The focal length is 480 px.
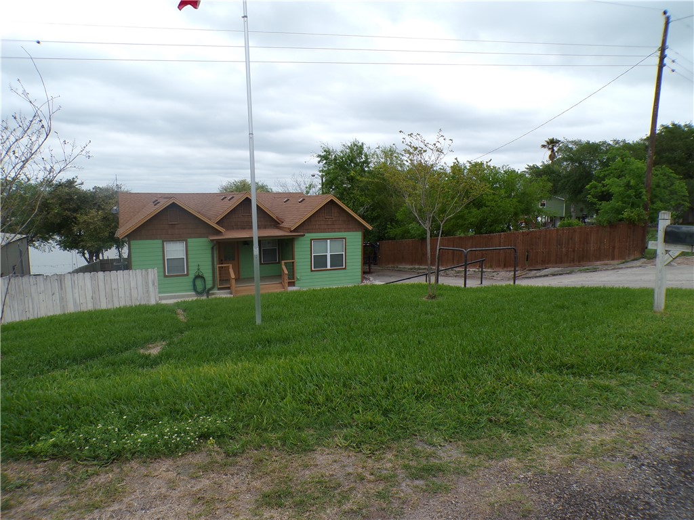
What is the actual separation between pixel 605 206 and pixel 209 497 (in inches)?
862

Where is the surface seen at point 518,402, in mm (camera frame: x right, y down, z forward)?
(1533, 1273, 4254)

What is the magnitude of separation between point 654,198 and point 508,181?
6.78 m

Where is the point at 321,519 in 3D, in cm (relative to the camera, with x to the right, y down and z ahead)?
(-15, 151, 277)

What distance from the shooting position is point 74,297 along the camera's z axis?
1255 centimetres

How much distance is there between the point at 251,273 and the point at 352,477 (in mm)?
18891

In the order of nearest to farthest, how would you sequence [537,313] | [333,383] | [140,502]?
[140,502] < [333,383] < [537,313]

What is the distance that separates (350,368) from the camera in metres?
5.05

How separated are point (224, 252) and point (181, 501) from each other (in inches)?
711

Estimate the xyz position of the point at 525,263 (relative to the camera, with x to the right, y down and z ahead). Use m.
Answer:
(8.35, 0.17, 22.28)

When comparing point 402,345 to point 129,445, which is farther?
point 402,345

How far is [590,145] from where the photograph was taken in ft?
142

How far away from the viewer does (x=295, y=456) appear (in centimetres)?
346

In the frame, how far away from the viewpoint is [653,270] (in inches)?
668

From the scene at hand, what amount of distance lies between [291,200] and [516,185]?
12037 millimetres

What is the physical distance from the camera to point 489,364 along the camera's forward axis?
16.8 feet

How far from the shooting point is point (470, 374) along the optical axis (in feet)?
15.9

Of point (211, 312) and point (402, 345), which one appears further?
point (211, 312)

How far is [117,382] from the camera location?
498cm

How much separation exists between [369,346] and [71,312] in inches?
333

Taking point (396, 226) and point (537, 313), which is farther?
point (396, 226)

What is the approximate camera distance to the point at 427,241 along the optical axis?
11156 mm

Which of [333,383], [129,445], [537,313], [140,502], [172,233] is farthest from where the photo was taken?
[172,233]
